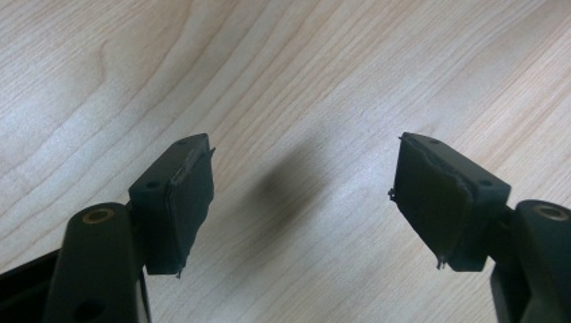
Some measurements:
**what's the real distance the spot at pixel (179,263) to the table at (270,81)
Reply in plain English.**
Somewhere around 9.4 cm.

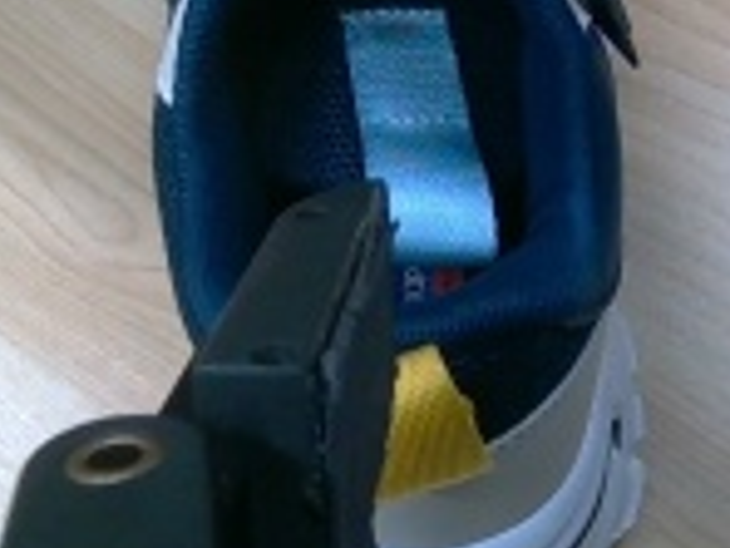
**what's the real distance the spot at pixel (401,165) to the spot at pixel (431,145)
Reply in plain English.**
Somewhere around 0.7 cm.

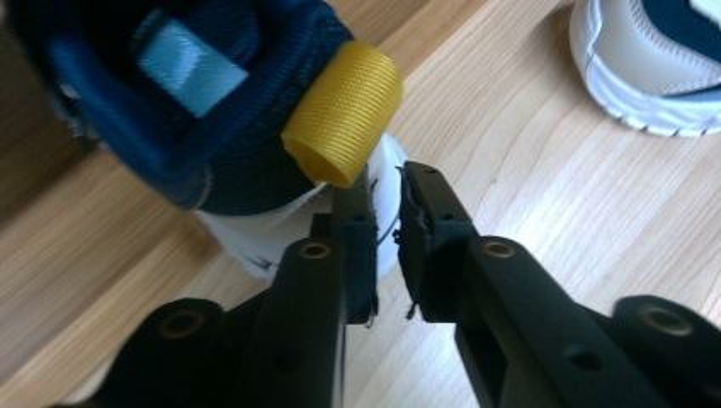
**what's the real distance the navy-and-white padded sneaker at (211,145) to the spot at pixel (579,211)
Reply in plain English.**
Somewhere around 18.1 cm.

